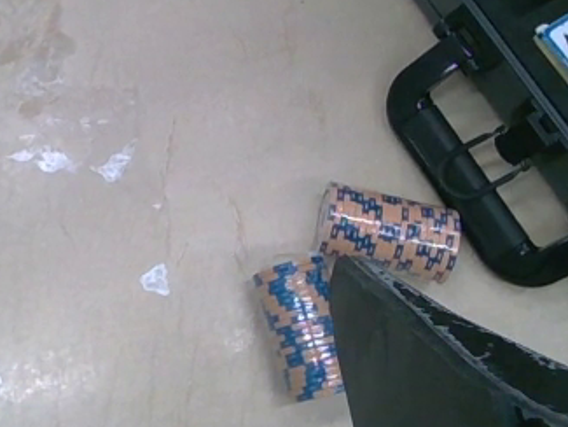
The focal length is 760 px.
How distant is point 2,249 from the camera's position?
0.41m

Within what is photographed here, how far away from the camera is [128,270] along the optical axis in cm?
41.9

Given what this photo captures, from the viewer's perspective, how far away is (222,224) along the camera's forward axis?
16.98 inches

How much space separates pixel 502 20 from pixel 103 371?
28.6 cm

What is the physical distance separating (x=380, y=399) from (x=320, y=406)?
1.005 feet

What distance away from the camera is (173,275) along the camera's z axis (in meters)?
0.42

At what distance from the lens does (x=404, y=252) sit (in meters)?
0.40

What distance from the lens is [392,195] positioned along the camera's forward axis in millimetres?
447

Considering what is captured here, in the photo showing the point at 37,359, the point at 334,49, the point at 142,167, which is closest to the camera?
the point at 37,359

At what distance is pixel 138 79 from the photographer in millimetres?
443

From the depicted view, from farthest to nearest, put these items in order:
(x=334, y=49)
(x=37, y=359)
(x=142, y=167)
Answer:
(x=334, y=49) → (x=142, y=167) → (x=37, y=359)

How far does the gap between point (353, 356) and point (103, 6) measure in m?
0.37

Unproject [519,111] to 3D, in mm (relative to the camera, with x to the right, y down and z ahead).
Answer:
(125, -56, 427)

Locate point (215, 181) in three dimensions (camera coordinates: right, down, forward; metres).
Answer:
(-0.040, -0.019, 0.436)

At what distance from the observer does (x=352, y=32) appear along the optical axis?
46.6cm

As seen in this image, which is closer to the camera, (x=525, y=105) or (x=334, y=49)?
(x=525, y=105)

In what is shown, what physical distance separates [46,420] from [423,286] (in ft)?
0.71

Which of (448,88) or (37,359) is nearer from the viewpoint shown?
(37,359)

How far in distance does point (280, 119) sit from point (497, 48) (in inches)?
4.87

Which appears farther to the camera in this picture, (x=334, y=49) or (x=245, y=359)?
(x=334, y=49)

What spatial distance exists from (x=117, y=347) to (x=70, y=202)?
0.09 m

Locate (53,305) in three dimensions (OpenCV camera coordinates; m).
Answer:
(-0.128, 0.051, 0.410)

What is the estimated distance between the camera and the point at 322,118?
45.2 cm
